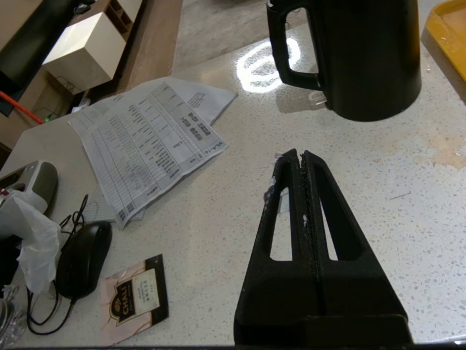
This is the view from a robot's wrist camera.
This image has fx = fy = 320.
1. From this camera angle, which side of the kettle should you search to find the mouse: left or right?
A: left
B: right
A: left
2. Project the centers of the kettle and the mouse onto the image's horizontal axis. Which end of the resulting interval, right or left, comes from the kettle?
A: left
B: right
B: right
